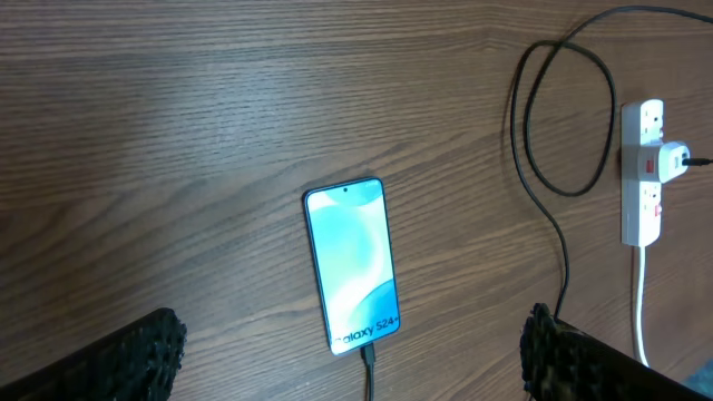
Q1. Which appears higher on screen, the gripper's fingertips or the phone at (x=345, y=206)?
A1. the phone at (x=345, y=206)

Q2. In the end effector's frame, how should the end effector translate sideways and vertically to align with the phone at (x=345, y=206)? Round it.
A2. left by 1 cm, down by 7 cm

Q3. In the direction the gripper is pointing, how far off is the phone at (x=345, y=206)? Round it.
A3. roughly 21 cm

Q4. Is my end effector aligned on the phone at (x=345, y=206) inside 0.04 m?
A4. no

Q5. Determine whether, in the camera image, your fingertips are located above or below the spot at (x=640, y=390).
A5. above

